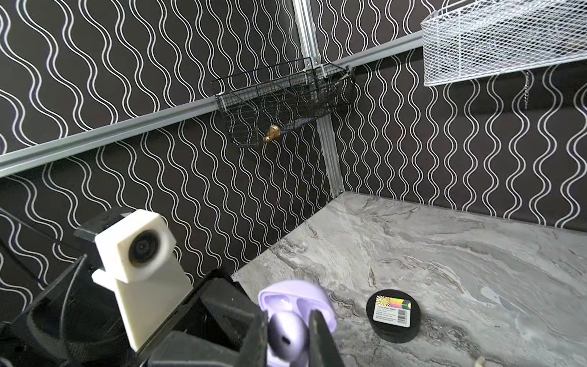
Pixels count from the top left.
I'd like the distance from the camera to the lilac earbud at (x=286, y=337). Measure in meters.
Close to 0.085 meters.

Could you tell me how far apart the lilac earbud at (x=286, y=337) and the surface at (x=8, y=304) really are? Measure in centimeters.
Around 60.3 centimeters, point to point.

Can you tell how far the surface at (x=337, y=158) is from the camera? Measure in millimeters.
Estimated at 893 millimeters.

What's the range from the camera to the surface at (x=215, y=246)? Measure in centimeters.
The camera is 65.1 centimeters from the surface at (x=215, y=246).

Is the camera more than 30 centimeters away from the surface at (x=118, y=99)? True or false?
True.

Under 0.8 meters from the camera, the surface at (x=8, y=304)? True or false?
True.

